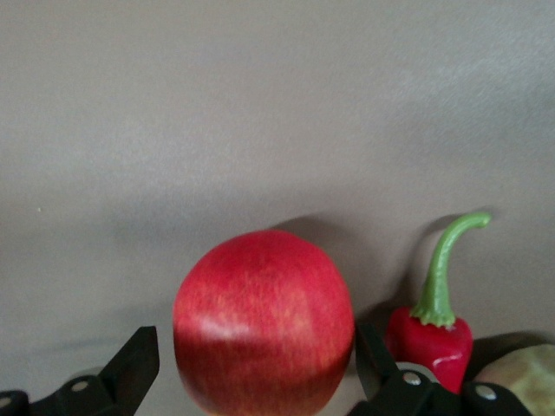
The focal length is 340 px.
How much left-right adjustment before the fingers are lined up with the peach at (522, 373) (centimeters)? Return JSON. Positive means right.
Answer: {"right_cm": 11.1}
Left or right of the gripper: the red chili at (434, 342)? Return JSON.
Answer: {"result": "right"}
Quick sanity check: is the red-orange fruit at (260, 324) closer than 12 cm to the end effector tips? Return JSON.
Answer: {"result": true}
